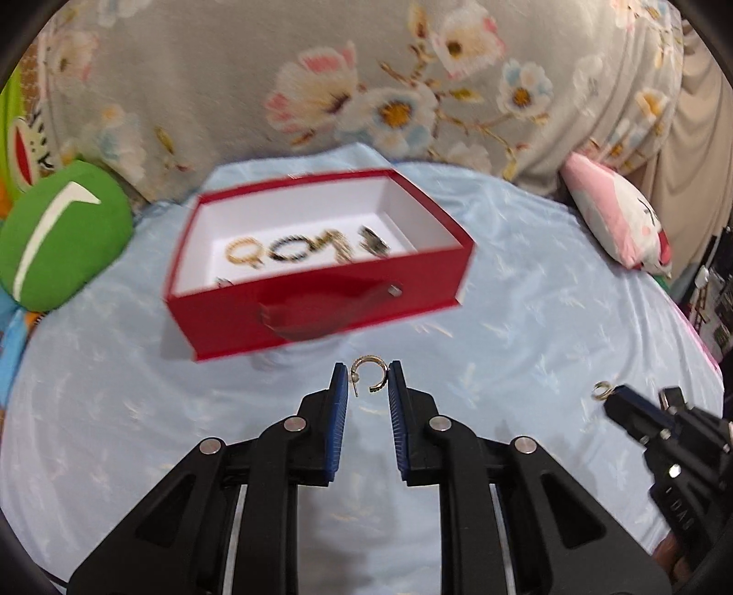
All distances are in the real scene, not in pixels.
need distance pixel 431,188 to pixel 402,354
0.368m.
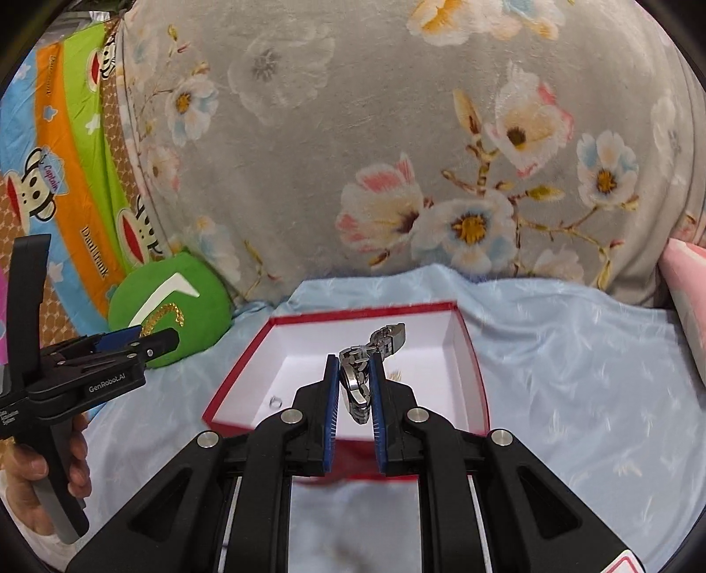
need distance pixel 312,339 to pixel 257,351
0.106m.
